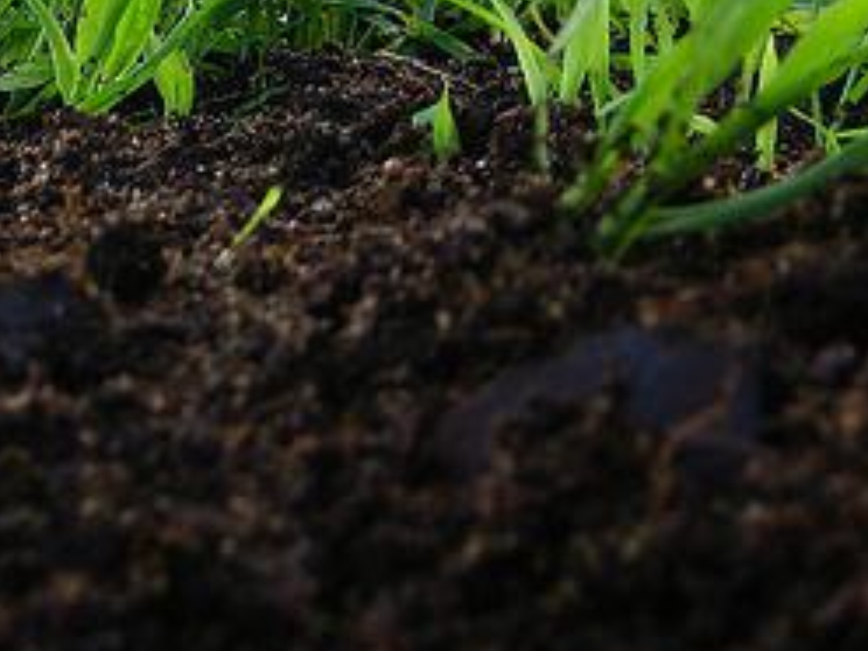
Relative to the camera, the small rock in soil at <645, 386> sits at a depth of 0.416 metres.
